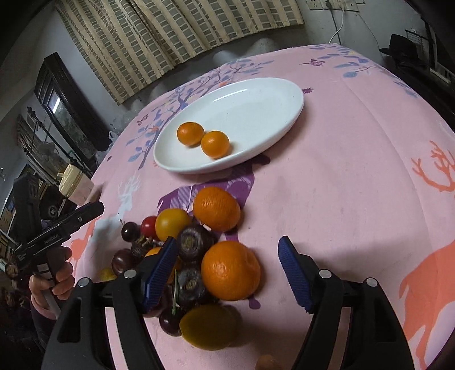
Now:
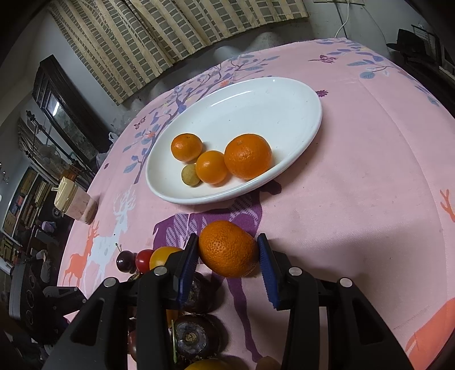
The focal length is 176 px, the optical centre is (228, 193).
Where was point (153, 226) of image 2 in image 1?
[158, 200]
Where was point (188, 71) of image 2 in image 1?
[188, 74]
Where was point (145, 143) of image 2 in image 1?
[149, 136]
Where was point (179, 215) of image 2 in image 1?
[182, 187]
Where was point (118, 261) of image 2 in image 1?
[123, 231]
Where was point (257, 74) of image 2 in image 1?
[253, 76]
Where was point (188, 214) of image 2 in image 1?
[190, 186]
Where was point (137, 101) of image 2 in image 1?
[137, 102]
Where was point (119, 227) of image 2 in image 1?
[124, 207]
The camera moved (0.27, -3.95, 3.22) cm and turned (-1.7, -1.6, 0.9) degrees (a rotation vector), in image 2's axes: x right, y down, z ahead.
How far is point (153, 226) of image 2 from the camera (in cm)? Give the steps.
Same point in image 1: (158, 200)
Lens distortion: too large to triangulate
Estimated depth: about 21.4 cm
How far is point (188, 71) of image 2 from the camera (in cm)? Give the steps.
Same point in image 1: (188, 74)
Lens distortion: too large to triangulate
Estimated depth: about 90.4 cm
